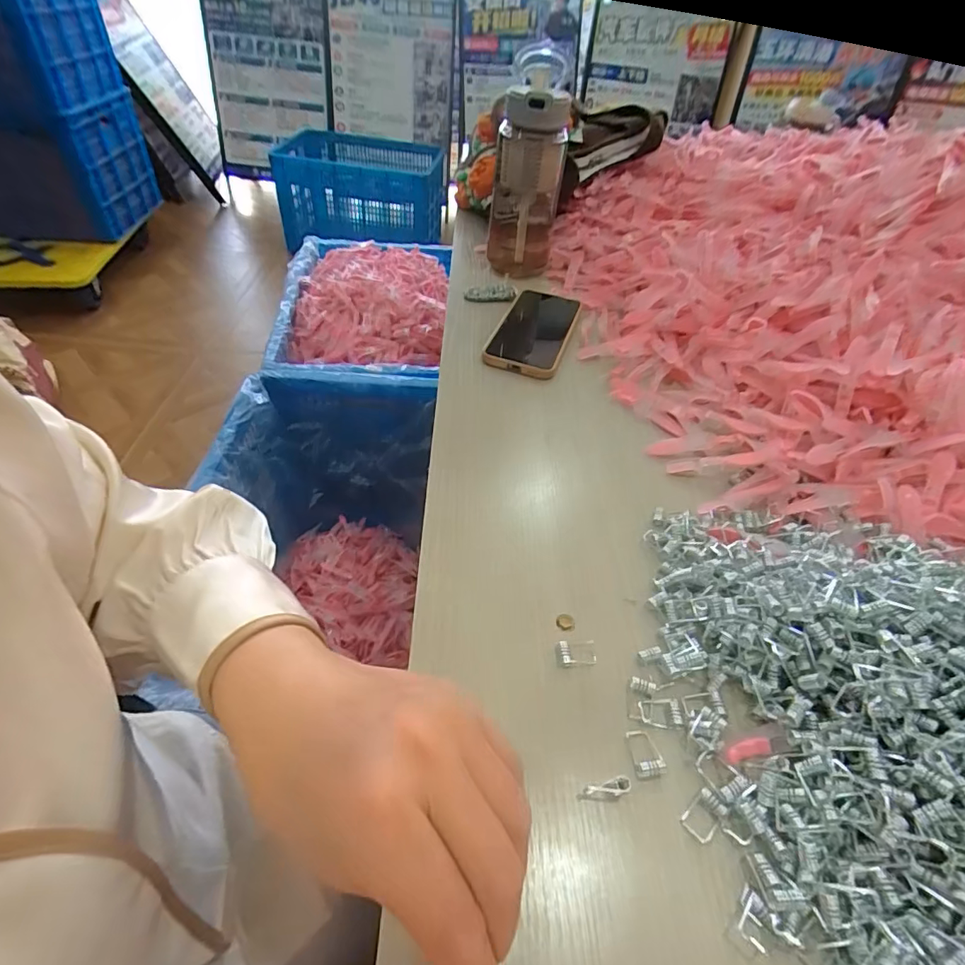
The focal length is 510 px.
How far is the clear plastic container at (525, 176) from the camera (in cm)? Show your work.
Opposite edges: (542, 46), (516, 279)
Physical size ≈ 28.2 cm
Size in the image = √((542 − 516)² + (279 − 46)²) = 234 px
Distance from the camera = focal length × physical size / size in the image = 510 × 28.2 / 234 = 61.5 cm
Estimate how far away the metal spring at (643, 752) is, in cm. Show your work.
Opposite edges: (639, 729), (652, 779)
Physical size ≈ 2.7 cm
Size in the image = √((652 − 639)² + (779 − 729)²) = 52 px
Distance from the camera = focal length × physical size / size in the image = 510 × 2.7 / 52 = 26.5 cm
